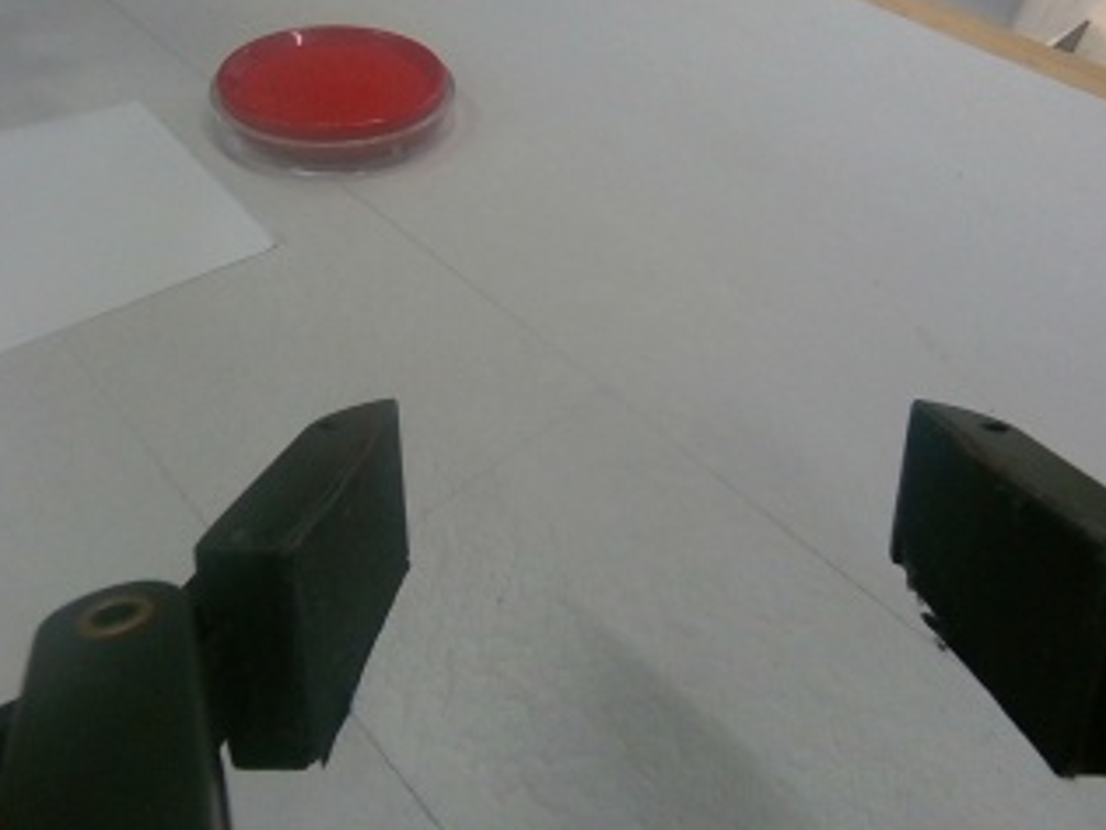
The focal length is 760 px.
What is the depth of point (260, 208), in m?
0.228
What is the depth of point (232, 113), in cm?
23.7
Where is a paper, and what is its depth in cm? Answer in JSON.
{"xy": [15, 229], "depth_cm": 21.1}
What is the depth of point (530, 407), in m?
0.186
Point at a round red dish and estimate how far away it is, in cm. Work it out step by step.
Location: (334, 89)
Endpoints: (215, 94), (449, 94)
Apparent size = 449 - 215 = 234 px
True size ≈ 7.4 cm
Depth = focal length × true size / apparent size = 760 × 7.4 / 234 = 24.0 cm
